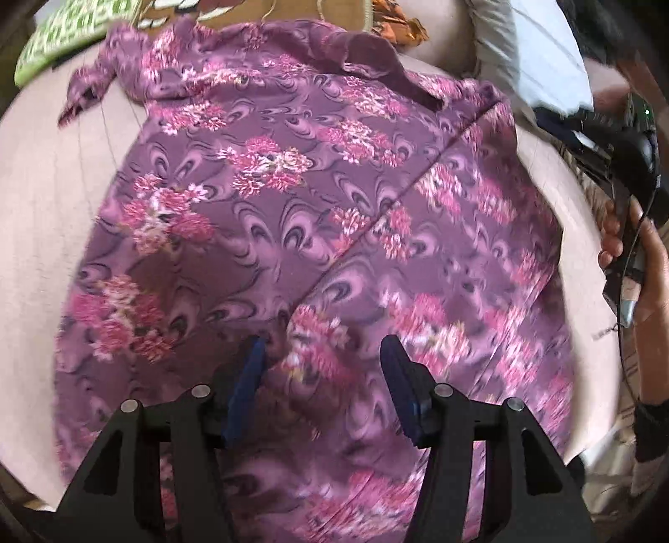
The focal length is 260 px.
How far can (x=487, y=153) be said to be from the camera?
0.25m

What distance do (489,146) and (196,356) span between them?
14.29 inches

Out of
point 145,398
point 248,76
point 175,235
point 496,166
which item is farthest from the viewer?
point 496,166

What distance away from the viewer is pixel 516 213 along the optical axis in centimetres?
23.1

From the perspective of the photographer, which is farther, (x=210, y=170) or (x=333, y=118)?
(x=333, y=118)

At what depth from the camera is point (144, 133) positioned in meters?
0.17

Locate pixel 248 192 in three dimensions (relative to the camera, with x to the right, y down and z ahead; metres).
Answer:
(-0.061, -0.056, 0.171)

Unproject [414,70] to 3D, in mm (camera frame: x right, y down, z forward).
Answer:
(144, -354, 337)

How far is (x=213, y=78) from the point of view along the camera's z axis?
0.19 m

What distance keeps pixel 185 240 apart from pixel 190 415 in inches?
4.83

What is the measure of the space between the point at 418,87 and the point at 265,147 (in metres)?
0.24

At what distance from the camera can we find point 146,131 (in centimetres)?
16.9

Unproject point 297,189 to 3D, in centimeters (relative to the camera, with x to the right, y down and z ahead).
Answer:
(-2.7, -6.1, 18.4)

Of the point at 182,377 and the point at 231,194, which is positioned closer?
the point at 182,377

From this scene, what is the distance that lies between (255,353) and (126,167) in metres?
0.20

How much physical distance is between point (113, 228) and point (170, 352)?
0.326ft

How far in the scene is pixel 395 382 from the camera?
96 millimetres

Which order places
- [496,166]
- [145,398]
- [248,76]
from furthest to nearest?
[496,166], [248,76], [145,398]

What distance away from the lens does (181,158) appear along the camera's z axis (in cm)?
16.5

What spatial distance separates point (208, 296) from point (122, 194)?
0.12m

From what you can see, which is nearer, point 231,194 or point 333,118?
point 231,194

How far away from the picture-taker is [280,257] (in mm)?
165

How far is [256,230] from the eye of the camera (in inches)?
6.53
